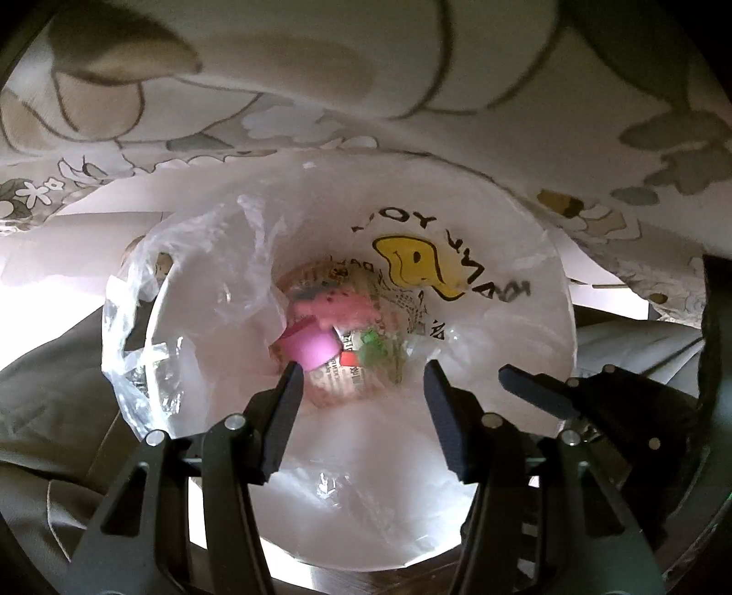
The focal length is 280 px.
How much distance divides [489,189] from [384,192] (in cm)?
5.8

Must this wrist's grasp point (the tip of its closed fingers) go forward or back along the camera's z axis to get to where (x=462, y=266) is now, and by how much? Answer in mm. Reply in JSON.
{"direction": "forward", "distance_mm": 72}

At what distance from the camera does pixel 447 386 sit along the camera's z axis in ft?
0.308

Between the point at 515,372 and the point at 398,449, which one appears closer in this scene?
the point at 515,372

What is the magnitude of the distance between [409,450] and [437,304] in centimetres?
14.5

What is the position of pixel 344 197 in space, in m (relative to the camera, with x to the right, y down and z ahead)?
(-0.010, -0.054, 0.143)

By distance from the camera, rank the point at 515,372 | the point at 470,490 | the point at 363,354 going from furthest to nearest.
the point at 363,354 → the point at 470,490 → the point at 515,372

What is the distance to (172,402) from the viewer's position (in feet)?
0.315

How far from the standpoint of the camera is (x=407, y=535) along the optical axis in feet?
0.486

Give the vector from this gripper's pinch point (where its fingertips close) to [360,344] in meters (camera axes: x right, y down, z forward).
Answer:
(-0.003, 0.025, 0.245)

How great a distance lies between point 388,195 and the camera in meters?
0.153

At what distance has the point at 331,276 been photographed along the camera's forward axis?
34.9 centimetres

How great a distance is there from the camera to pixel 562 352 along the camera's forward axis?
151 mm

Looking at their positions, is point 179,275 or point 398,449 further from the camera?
point 398,449

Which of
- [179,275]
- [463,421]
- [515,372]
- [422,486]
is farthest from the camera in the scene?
[422,486]

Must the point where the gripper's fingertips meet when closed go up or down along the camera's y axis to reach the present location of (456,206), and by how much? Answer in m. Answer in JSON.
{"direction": "up", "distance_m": 0.092}

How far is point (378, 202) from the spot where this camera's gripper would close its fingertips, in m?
0.100

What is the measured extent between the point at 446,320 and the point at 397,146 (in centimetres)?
19.6

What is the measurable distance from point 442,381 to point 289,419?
58mm

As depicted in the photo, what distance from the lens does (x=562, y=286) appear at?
0.468ft

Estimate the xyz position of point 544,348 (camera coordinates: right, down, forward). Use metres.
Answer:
(0.127, 0.034, 0.165)

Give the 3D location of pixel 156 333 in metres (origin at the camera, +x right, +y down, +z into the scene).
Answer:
(-0.083, 0.013, 0.090)

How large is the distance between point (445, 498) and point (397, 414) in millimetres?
124

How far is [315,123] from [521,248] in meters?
0.144

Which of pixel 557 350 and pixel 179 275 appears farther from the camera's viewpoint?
pixel 557 350

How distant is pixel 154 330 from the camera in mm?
89

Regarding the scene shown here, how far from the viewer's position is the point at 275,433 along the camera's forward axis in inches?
3.10
